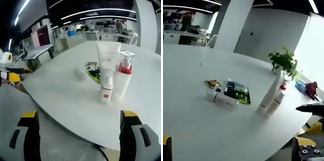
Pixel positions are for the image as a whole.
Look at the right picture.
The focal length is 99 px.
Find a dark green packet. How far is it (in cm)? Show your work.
Location: (237, 92)
Endpoints: (225, 87), (249, 97)
Size in the image = √((249 − 225)² + (97 − 87)²) = 26 px
Physical size ≈ 12.1 cm
Distance from the camera = focal length × physical size / size in the image = 99 × 12.1 / 26 = 46.1 cm
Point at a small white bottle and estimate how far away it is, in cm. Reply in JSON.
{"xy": [221, 96], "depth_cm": 34.8}
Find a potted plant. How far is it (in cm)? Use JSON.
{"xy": [284, 62], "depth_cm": 93.9}
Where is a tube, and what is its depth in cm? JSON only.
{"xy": [269, 95], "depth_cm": 34.5}
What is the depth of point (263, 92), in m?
0.548
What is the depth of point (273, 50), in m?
2.564
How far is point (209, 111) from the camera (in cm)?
30.8
